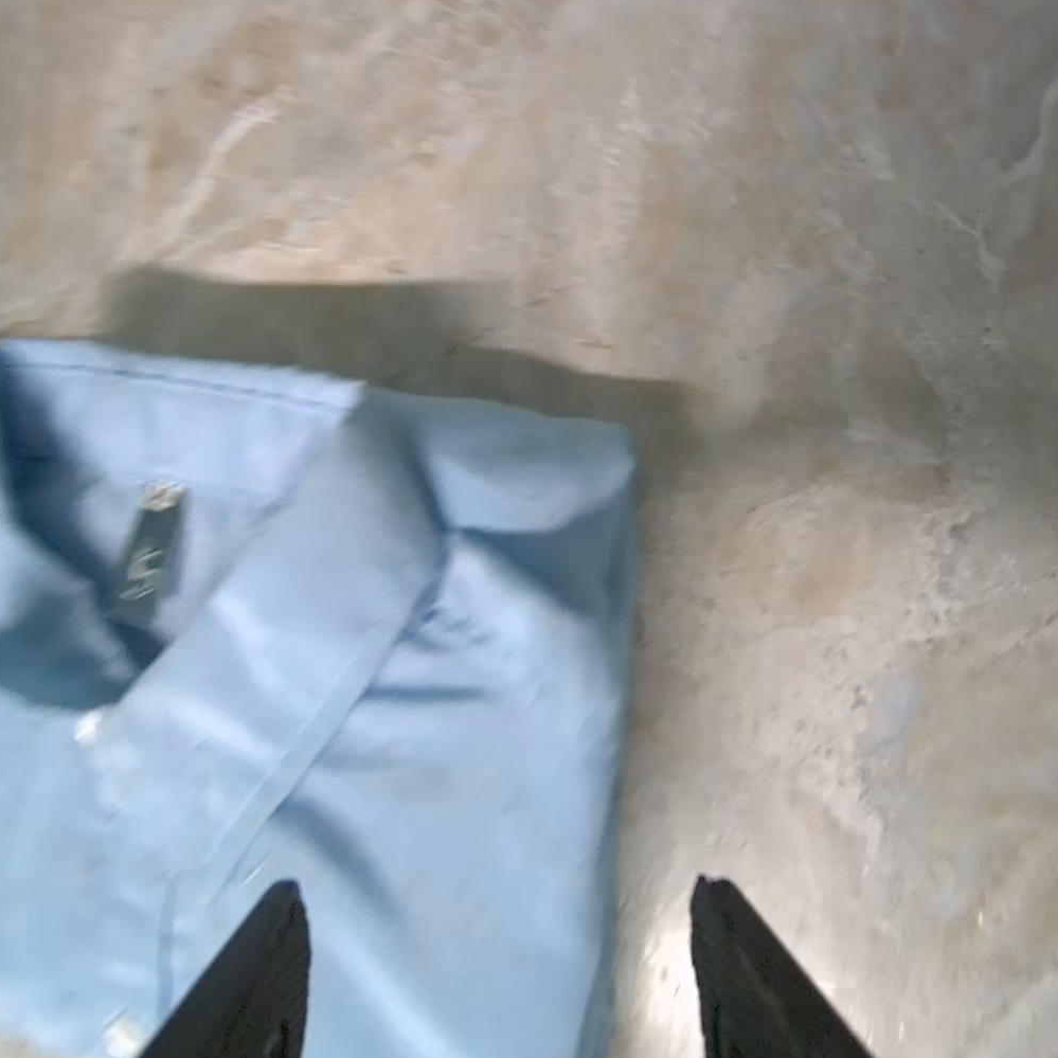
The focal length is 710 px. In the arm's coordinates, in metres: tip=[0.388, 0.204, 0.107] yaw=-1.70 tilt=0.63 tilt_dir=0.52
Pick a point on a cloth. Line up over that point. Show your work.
Cloth: pixel (220, 710)
Where the gripper would land: (609, 766)
Gap right in the picture ≈ -0.098 m
Gap up in the picture ≈ 0.005 m
Picture right, in the arm's axes = (cos(yaw), sin(yaw)) = (cos(-1.70), sin(-1.70)) = (-0.129, -0.992)
Picture up, in the arm's axes = (-sin(yaw), cos(yaw)) = (0.992, -0.129)
Move = gap right × picture right + gap up × picture up = -0.098 × (-0.129, -0.992) + 0.005 × (0.992, -0.129) = (0.018, 0.097) m
New position = tip + move = (0.388, 0.204) + (0.018, 0.097) = (0.406, 0.301) m
Length of the move = √(0.018² + 0.097²) = 0.099 m
Lined up to begin with (within 0.02 m)? 0.099 ≥ 0.02, so no
